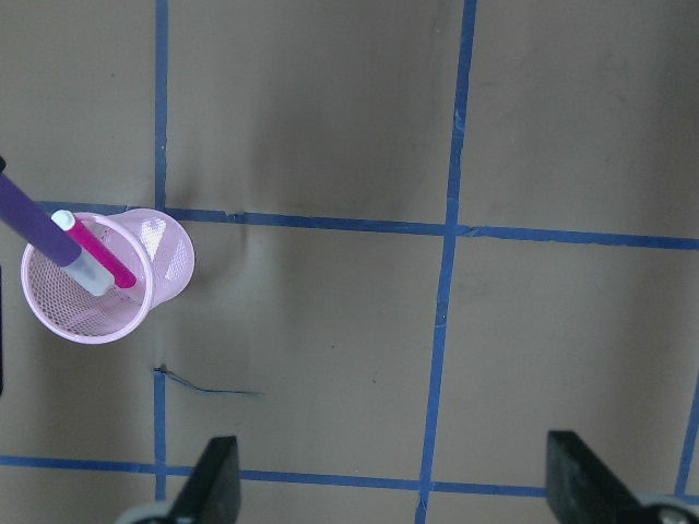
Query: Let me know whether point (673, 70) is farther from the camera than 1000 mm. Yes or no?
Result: No
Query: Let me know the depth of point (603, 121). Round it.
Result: 41 cm
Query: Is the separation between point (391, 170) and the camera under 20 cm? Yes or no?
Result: No
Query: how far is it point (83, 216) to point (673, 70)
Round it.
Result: 46 cm
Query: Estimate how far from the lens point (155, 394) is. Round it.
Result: 46 cm
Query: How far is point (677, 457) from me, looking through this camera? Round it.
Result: 46 cm
